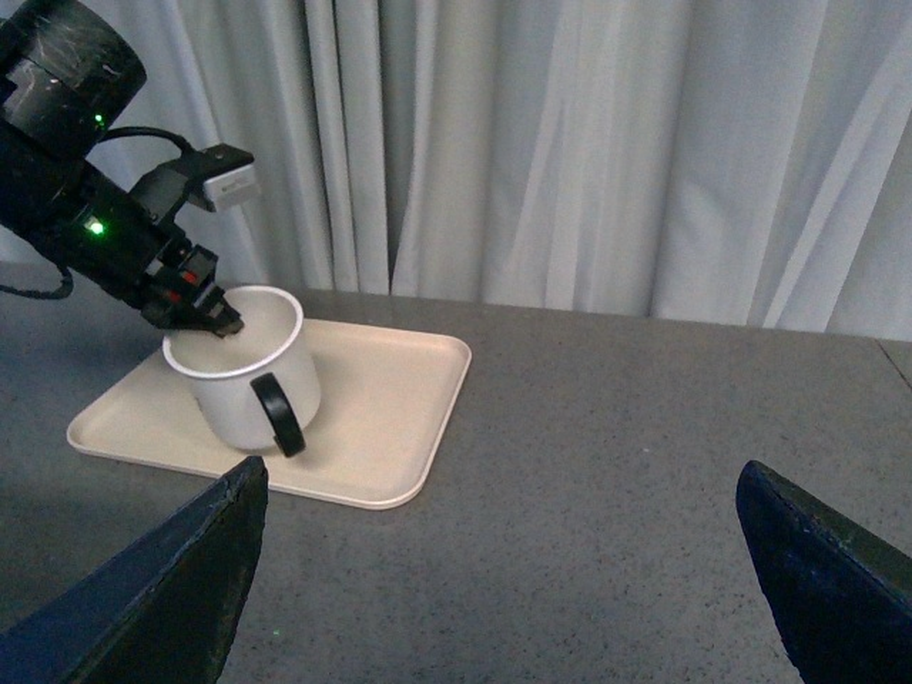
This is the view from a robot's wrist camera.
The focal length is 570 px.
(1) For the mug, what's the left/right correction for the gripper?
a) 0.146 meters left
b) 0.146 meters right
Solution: a) 0.146 meters left
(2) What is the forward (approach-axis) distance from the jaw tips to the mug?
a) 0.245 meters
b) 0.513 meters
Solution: a) 0.245 meters
